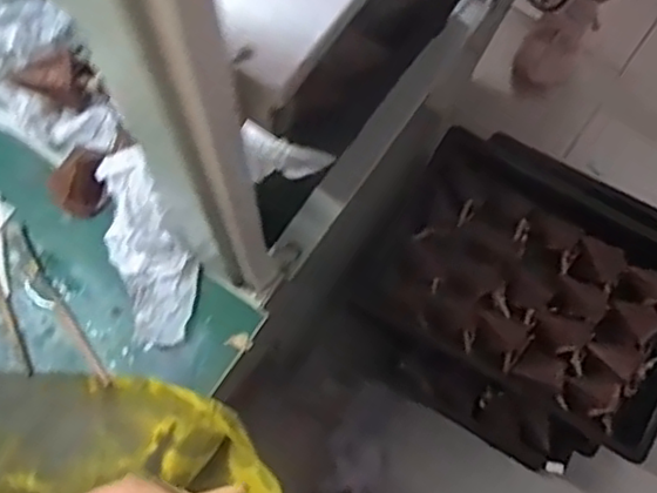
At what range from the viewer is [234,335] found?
0.69 m

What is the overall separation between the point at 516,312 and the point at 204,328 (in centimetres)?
56.7

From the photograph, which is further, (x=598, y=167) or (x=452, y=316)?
(x=598, y=167)

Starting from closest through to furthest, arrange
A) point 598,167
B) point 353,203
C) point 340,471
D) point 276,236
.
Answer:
point 276,236, point 353,203, point 340,471, point 598,167

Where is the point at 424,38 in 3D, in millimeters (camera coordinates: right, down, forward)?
(93, -204, 758)

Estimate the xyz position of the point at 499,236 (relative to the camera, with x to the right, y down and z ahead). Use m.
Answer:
(0.248, -0.014, 1.130)

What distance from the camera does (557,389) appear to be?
1057mm

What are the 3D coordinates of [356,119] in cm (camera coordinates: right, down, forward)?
(2.7, -12.6, 76.7)

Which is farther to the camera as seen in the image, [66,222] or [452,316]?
[452,316]

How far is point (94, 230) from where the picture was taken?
27.67 inches

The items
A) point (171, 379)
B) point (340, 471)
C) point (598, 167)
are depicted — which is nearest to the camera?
point (171, 379)

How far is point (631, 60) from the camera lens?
152.5 centimetres

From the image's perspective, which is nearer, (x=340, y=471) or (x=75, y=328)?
(x=75, y=328)

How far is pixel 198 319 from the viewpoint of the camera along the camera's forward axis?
69.0cm

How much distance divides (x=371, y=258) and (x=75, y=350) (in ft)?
1.68

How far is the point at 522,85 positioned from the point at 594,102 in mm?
142

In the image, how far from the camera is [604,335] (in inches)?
43.50

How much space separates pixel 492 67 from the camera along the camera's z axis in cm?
149.8

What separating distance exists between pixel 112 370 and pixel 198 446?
0.337ft

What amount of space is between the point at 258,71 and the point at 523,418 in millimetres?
852

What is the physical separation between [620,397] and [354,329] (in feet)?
1.44

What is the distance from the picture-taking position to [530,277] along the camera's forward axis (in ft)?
3.68

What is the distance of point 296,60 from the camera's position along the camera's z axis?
1.223ft
